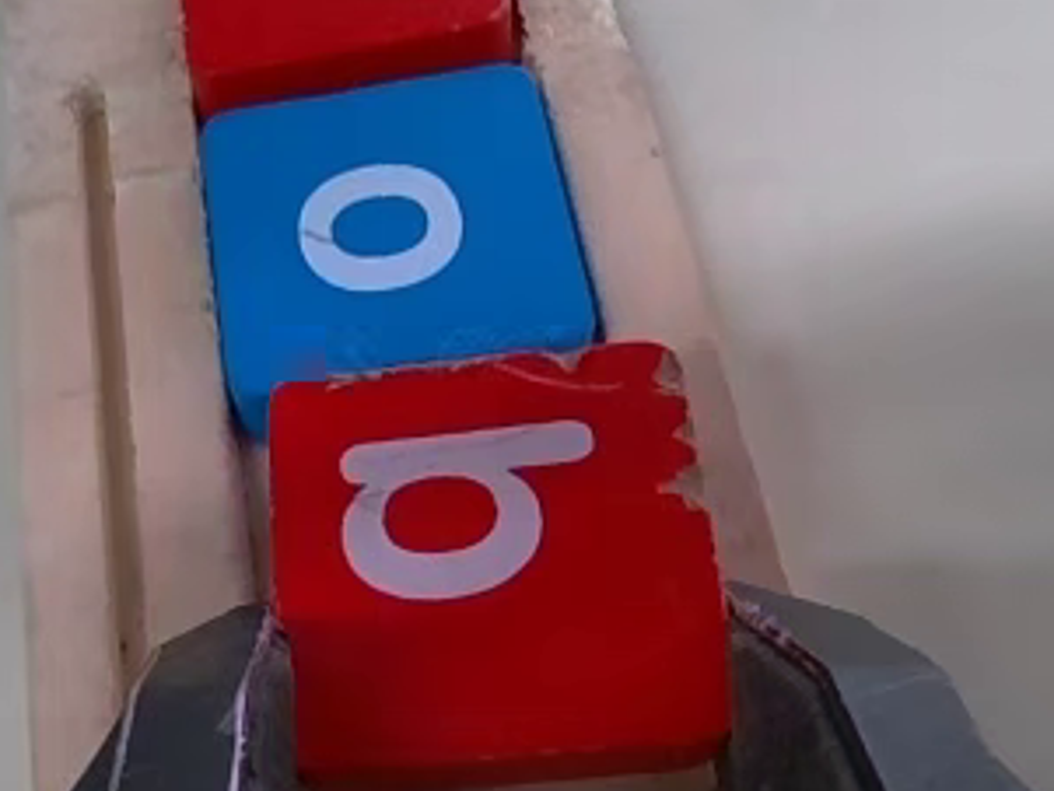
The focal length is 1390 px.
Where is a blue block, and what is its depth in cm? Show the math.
Pixel: (393, 225)
Edge pixels: (216, 281), (566, 193)
Span in the image = √((566 - 216)² + (281 - 193)²) = 361 px
Real span ≈ 3.1 cm
Distance = focal length × real span / span in the image = 1390 × 3.1 / 361 = 11.9 cm
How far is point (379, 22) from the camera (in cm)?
12.9
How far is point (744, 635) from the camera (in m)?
0.089
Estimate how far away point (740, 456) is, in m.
0.112
